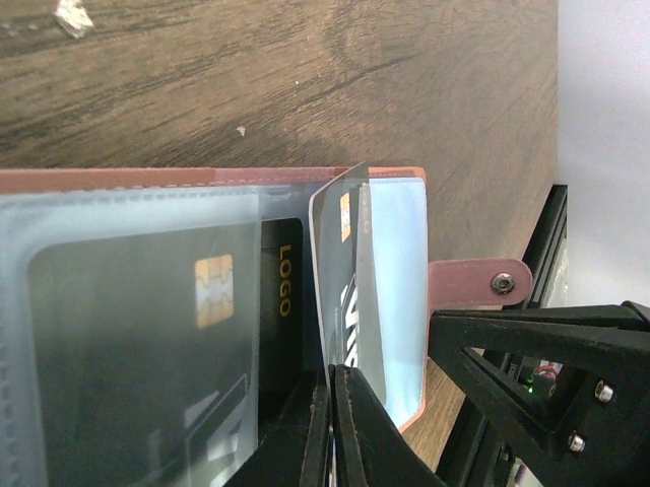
what depth is the dark grey card at x=339, y=293 at
In mm, please. A rough figure will do. Write numbers in words. Answer: One hundred one millimetres.
quick check: the spot at x=401, y=414 or the spot at x=185, y=35 closer to cam? Answer: The spot at x=185, y=35.
camera to the spot at x=399, y=204 longer than camera to the spot at x=114, y=208? (yes/no) Answer: Yes.
closest to cam between the spot at x=320, y=399 and the spot at x=555, y=205? Answer: The spot at x=320, y=399.
